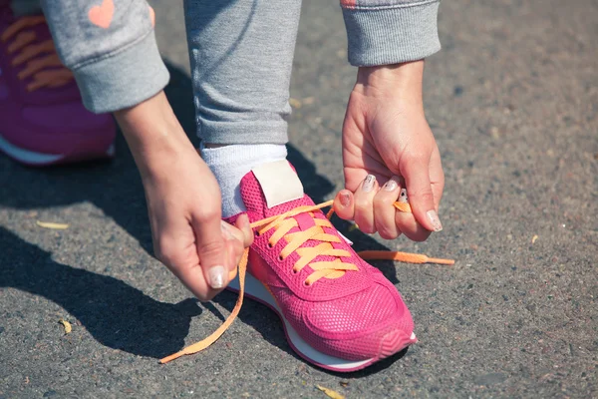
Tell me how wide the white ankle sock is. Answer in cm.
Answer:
7.9
